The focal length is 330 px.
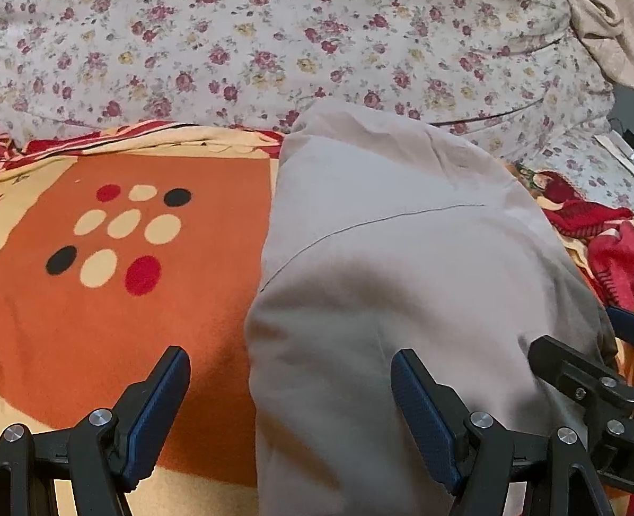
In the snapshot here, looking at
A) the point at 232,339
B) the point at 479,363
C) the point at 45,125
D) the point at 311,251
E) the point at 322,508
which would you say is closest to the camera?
the point at 322,508

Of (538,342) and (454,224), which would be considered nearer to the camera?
(538,342)

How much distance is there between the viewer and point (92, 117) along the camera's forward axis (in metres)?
0.363

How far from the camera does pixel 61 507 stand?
3.56 inches

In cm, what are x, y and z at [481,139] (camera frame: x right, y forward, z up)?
(27.5, 46.9, 19.6)

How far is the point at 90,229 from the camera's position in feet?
0.764

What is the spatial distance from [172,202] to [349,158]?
0.167m

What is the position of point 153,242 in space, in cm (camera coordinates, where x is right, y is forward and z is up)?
(-12.7, 23.2, 1.3)

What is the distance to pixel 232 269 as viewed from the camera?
227 millimetres

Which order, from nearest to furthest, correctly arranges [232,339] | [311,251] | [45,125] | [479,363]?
[479,363] < [311,251] < [232,339] < [45,125]

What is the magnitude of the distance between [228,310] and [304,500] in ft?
0.437

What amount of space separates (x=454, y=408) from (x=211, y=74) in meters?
0.454

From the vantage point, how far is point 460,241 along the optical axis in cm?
16.0

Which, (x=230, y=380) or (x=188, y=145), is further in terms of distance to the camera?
(x=188, y=145)

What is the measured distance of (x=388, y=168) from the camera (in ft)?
0.691

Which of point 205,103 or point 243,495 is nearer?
point 243,495

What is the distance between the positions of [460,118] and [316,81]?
23.1 cm

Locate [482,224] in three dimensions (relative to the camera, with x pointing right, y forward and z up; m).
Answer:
(0.097, 0.174, 0.020)

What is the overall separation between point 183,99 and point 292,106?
150 mm

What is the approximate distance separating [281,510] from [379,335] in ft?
0.262

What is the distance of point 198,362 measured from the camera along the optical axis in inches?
6.78

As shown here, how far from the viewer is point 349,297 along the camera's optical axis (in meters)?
0.143

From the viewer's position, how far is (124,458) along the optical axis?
5.5 cm
